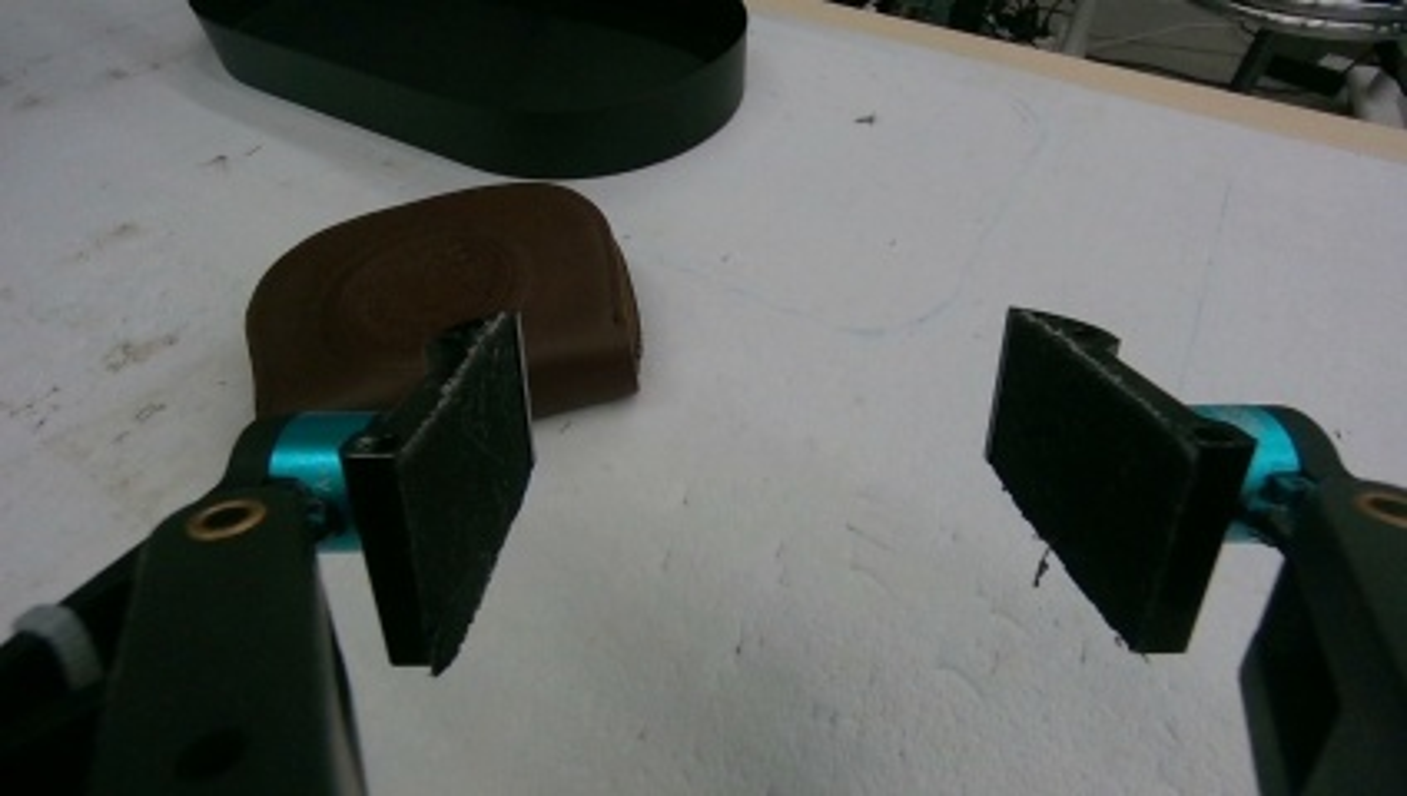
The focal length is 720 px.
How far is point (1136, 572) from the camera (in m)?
0.082
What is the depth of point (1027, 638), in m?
0.163
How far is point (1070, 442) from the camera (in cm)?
9.4
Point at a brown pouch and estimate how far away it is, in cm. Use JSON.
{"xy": [452, 257], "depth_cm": 21.1}
